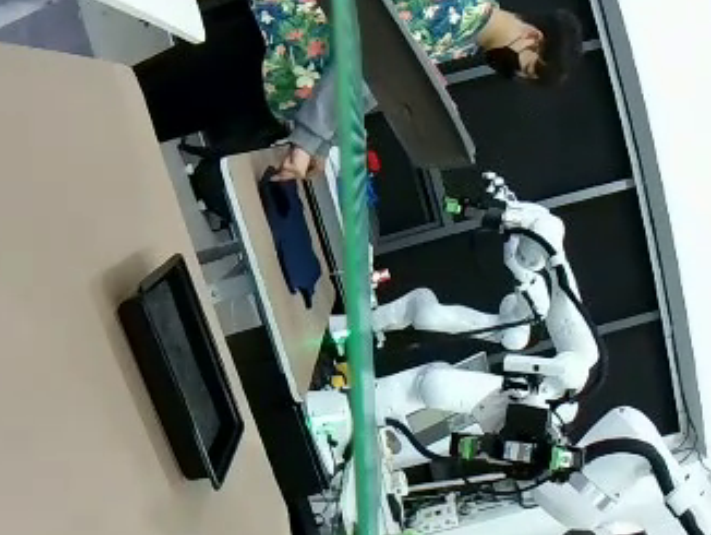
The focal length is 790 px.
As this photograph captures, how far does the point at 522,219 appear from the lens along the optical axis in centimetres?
207.2

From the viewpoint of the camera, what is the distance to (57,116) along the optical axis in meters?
0.603

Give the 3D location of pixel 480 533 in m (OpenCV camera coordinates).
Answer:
(0.761, 1.602, 4.551)

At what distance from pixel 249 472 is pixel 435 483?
414.2 centimetres

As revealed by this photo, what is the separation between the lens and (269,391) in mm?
1806

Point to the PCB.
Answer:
(354, 315)

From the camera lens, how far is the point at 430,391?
1863mm

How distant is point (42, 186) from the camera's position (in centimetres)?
54.8

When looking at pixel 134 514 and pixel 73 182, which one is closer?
pixel 134 514

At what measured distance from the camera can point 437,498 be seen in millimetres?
4779

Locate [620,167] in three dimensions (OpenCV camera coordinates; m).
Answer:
(1.572, -0.626, 4.531)

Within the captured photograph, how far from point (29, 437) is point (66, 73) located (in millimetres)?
346

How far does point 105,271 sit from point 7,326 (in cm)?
17.5

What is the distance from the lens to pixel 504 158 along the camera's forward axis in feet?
14.924

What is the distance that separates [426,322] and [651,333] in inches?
112.13

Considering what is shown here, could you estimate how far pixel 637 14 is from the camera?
4145 millimetres

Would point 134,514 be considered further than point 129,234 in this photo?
No

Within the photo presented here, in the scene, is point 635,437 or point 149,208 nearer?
point 149,208
